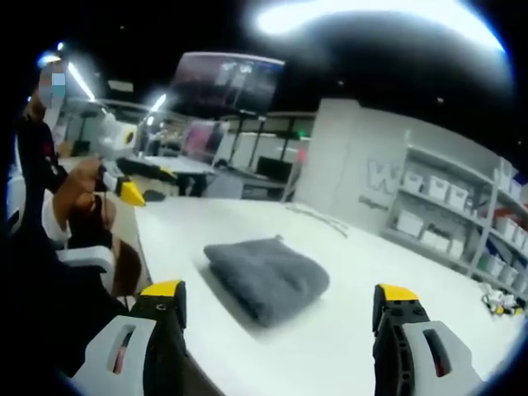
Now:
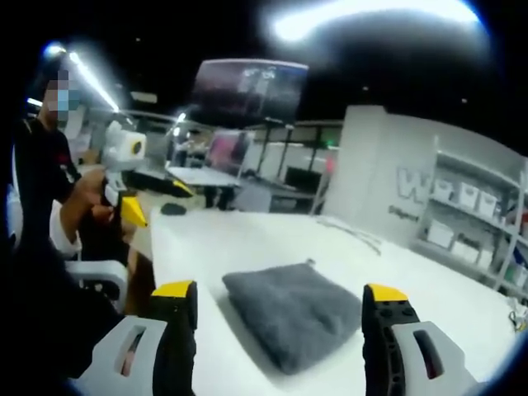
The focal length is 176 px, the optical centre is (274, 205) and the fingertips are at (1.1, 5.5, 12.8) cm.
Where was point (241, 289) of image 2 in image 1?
[221, 257]
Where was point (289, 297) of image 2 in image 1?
[263, 264]
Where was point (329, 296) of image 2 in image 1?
[296, 263]
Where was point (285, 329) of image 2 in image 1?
[260, 289]
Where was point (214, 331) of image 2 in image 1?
[199, 294]
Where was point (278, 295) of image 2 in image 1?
[253, 263]
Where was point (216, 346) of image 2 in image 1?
[201, 306]
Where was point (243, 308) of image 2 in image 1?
[223, 272]
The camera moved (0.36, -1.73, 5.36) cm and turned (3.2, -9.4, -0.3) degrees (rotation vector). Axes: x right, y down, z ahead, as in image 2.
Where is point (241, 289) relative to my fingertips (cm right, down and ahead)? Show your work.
Same point in image 1: (221, 257)
Lens distortion: too large to triangulate
Depth by eye ≈ 23.0 cm
Right of the camera ≈ -4.8 cm
Down from the camera ≈ 12.1 cm
Offset = (right, down, depth) - fingertips = (-4.8, 12.1, 23.0) - (1.1, 5.5, 12.8) = (-5.9, 6.6, 10.2) cm
Between the fingers? no
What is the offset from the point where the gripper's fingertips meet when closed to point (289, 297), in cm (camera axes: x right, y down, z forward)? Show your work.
Same point in image 1: (263, 264)
Lens distortion: too large to triangulate
Depth by eye ≈ 23.2 cm
Right of the camera ≈ 2.2 cm
Down from the camera ≈ 13.4 cm
Offset = (right, down, depth) - fingertips = (2.2, 13.4, 23.2) - (1.1, 5.5, 12.8) = (1.1, 7.9, 10.4) cm
Between the fingers? no
